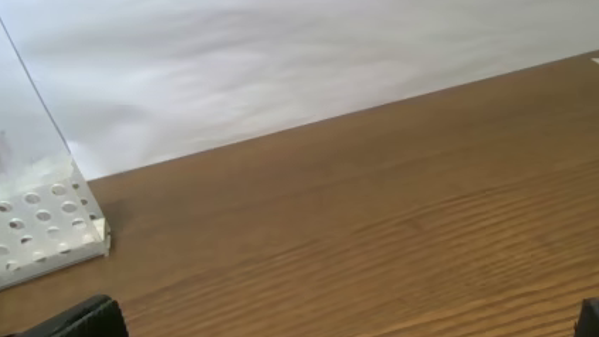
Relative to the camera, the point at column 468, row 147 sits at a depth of fifty centimetres.
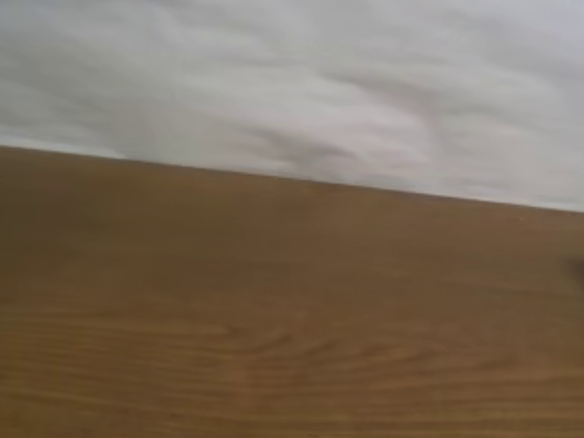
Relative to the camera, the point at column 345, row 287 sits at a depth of forty-seven centimetres.
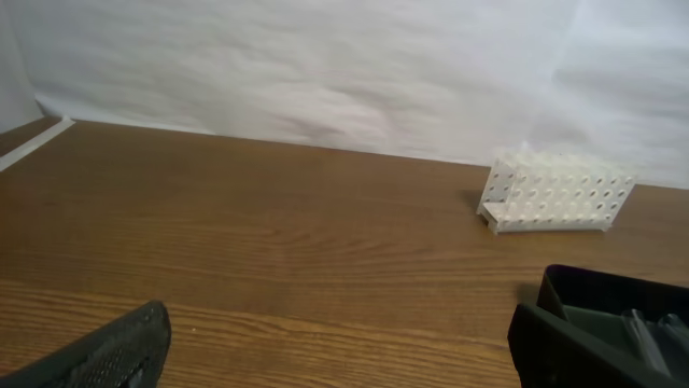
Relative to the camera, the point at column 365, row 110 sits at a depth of sixty centimetres.
